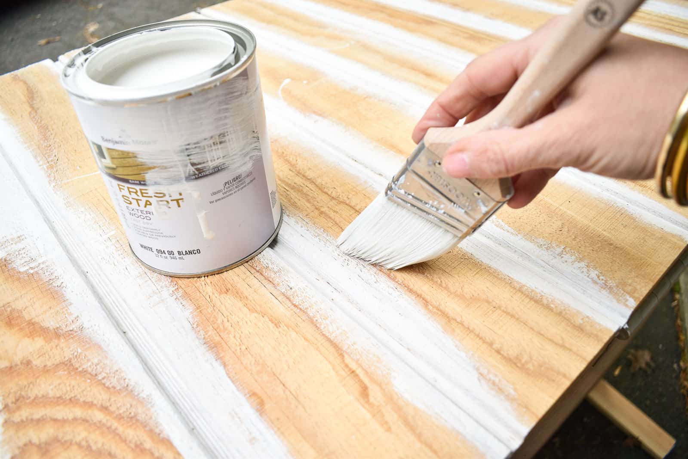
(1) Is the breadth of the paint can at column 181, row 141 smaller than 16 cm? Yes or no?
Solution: yes
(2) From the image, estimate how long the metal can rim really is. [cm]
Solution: It's 10.4 cm long.
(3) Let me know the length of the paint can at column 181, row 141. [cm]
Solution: 14.0 cm end to end.
